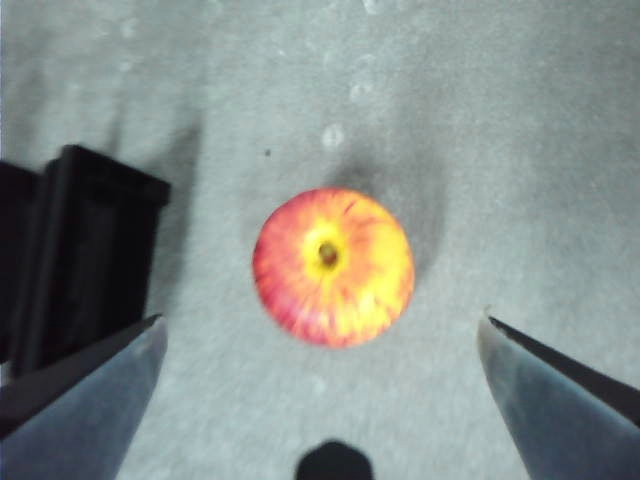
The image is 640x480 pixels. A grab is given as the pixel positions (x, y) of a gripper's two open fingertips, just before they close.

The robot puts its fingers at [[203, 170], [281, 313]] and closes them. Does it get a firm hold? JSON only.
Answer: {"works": false, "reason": "finger_hits_object"}

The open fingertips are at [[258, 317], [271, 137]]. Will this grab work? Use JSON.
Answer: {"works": false, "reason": "slips"}

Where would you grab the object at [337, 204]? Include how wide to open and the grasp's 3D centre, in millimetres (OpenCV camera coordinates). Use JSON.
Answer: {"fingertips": [[308, 363], [365, 177]], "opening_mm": 88, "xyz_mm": [4, 14, 205]}

